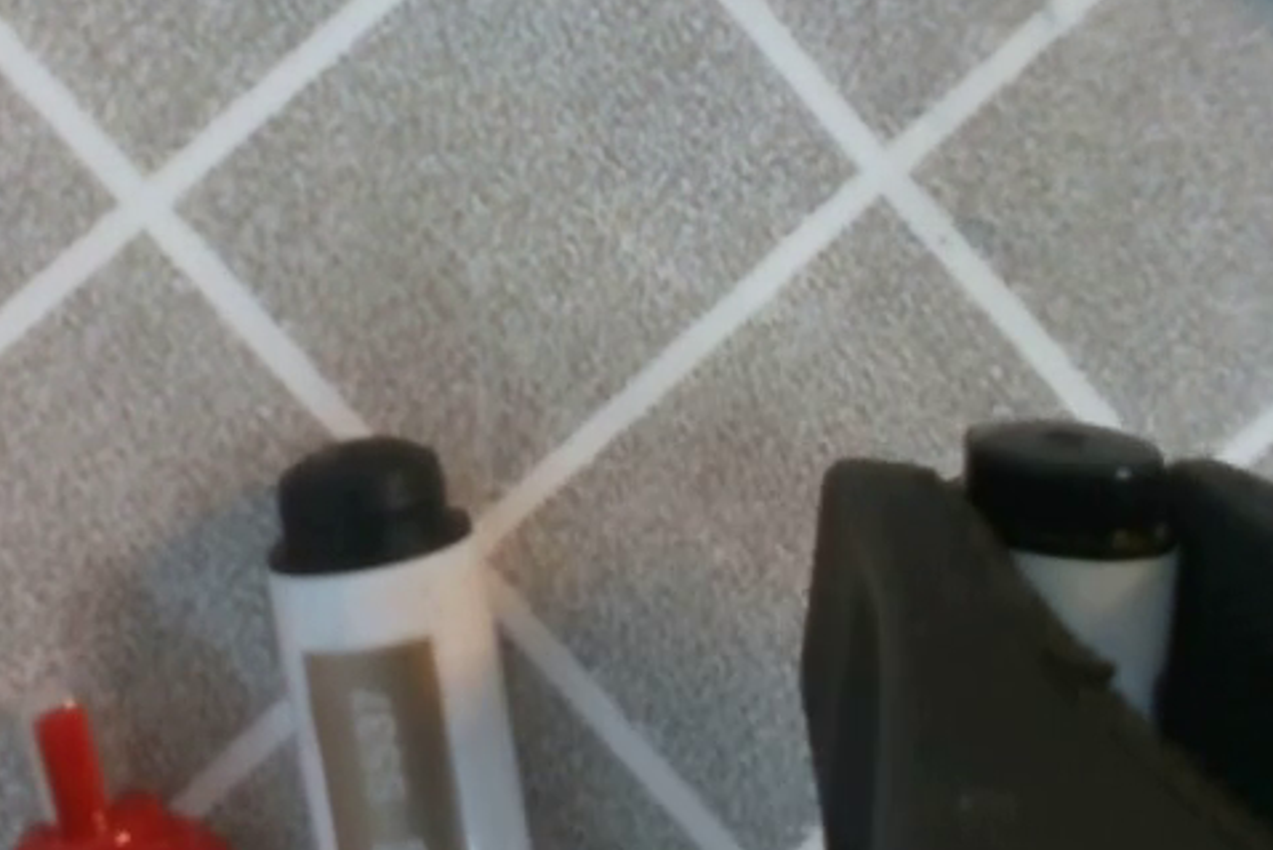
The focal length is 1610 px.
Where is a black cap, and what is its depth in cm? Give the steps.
Pixel: (366, 507)
Endpoints: (281, 518), (446, 490)
Size in the image = √((446 - 281)² + (518 - 490)²) = 167 px
Real size ≈ 1.3 cm
Distance = focal length · real size / size in the image = 1610 · 1.3 / 167 = 12.5 cm
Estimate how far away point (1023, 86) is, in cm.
13.6
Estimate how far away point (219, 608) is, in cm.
13.1
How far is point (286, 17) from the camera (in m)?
0.131
